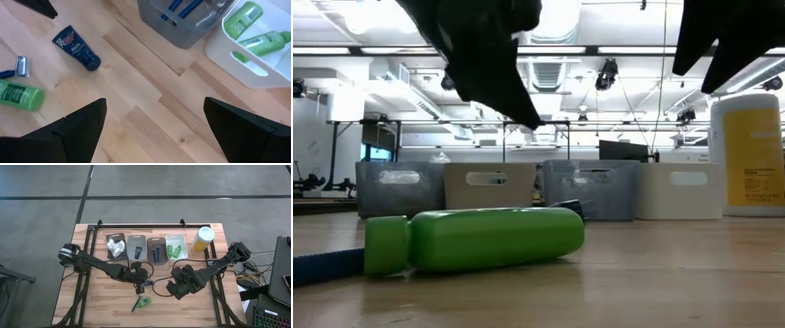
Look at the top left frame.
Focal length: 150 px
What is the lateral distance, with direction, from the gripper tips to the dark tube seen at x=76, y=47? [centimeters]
Left 12.8 centimeters

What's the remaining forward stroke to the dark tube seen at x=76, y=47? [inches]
6.3 inches

